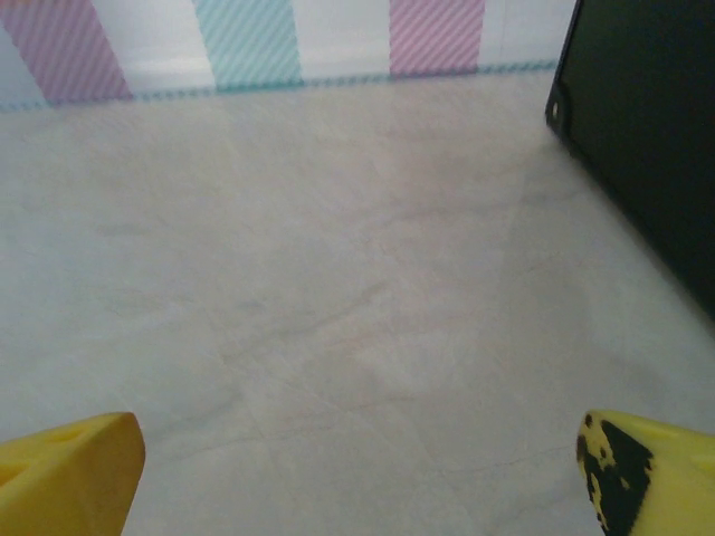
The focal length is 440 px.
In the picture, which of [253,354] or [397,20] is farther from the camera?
[397,20]

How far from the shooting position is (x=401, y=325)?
226mm

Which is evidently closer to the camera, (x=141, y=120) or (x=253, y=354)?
(x=253, y=354)

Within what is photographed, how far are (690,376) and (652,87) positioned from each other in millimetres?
141

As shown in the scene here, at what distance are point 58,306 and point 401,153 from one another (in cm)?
24.5

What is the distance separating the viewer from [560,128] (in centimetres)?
30.3

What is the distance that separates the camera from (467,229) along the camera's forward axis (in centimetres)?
27.1

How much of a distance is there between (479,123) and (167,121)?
0.880 ft

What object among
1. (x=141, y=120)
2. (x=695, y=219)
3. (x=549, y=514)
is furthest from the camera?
(x=141, y=120)

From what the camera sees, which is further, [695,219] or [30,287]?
[30,287]

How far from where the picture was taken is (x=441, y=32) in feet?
1.368

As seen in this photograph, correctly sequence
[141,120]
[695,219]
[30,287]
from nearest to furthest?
1. [695,219]
2. [30,287]
3. [141,120]

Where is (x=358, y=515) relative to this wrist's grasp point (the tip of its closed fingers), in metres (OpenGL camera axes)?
(0.001, -0.060, -0.076)

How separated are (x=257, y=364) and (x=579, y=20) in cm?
27.5

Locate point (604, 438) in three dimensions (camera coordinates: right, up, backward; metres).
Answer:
(0.049, -0.033, -0.084)

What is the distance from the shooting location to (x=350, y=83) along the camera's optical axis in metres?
0.446

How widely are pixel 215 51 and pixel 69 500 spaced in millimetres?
433

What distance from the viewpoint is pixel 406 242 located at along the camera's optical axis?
266 millimetres

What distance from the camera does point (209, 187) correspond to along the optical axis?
1.036 feet

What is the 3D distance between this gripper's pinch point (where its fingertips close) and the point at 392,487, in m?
0.098

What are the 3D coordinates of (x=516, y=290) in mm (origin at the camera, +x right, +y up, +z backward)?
(89, -12, -237)

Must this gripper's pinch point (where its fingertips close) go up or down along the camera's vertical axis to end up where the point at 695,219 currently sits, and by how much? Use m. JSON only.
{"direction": "up", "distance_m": 0.059}

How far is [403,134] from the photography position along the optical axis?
0.347 metres

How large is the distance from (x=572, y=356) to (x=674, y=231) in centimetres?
8.5

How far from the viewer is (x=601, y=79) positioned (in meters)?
0.255

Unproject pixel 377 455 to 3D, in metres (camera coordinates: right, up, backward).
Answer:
(0.010, -0.078, -0.184)

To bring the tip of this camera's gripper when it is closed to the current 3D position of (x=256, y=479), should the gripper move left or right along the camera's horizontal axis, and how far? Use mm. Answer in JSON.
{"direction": "left", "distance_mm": 41}
